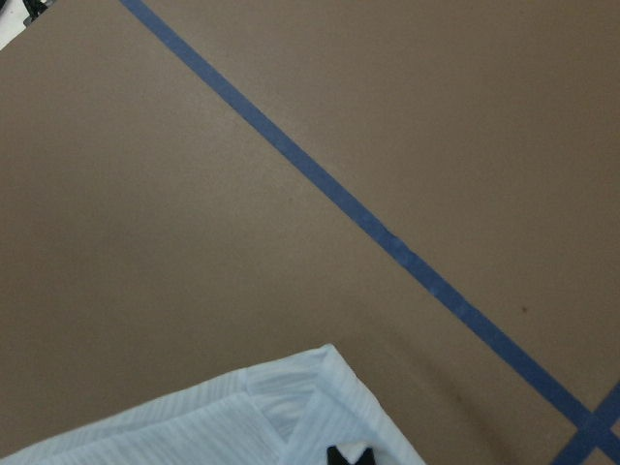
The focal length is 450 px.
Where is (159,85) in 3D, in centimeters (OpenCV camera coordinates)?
(-9.5, -9.1, 28.1)

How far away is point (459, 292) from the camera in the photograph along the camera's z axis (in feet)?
0.76

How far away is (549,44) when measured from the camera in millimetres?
259

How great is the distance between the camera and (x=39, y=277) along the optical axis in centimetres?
25.7

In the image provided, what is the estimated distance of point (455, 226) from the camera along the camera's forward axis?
23.9 centimetres

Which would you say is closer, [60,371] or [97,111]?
[60,371]

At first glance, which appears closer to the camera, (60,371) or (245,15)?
(60,371)

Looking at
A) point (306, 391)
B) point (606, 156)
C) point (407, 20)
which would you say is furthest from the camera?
point (407, 20)

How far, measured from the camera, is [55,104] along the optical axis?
28.5cm

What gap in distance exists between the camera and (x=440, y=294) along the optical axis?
23.1 centimetres

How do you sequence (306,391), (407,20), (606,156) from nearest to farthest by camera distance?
(306,391)
(606,156)
(407,20)

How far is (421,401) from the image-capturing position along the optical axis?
8.62 inches

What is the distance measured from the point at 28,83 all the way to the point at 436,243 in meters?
0.28

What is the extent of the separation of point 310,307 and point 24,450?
167 mm

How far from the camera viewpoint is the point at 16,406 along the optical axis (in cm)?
23.9

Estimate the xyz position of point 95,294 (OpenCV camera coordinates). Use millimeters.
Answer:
(-121, 36, 251)

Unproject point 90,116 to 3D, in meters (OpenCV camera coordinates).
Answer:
(-0.138, -0.072, 0.280)

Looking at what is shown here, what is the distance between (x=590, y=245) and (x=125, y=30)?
30.7 centimetres

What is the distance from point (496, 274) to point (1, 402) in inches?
10.71

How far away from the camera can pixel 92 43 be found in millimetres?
294

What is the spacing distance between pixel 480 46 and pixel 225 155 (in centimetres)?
16.4

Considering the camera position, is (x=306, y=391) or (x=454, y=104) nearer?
(x=306, y=391)

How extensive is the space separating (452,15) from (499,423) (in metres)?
0.23
